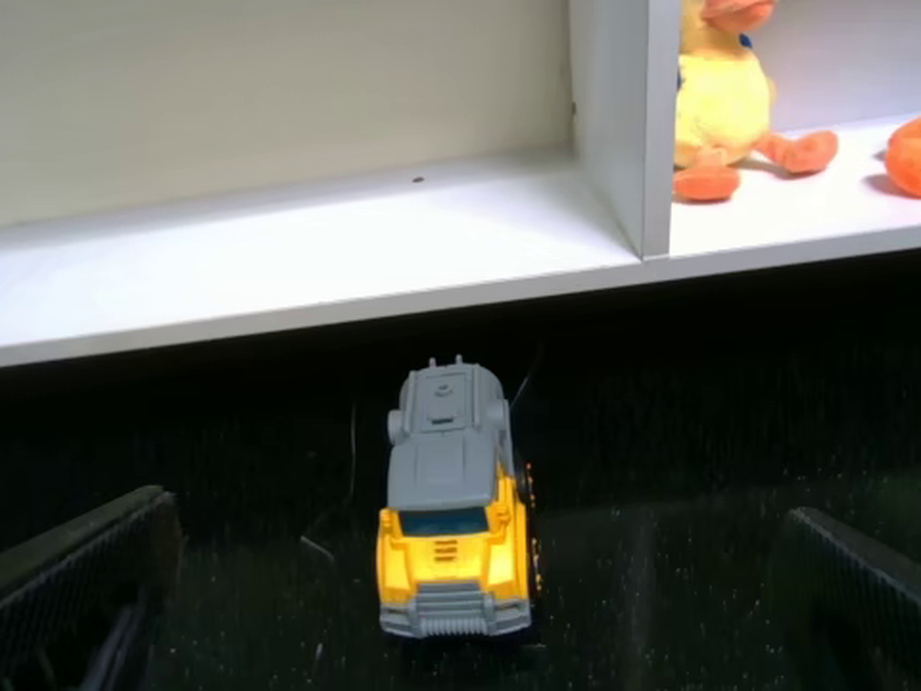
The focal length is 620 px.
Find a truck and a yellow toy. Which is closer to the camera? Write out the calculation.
Truck: pixel (459, 582), depth ≈ 21.9 cm
Yellow toy: pixel (728, 93), depth ≈ 32.9 cm
Comparison: 21.9 < 32.9
Closer: truck
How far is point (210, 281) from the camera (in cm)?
34.4
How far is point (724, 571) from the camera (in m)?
0.255
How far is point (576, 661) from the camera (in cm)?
23.3
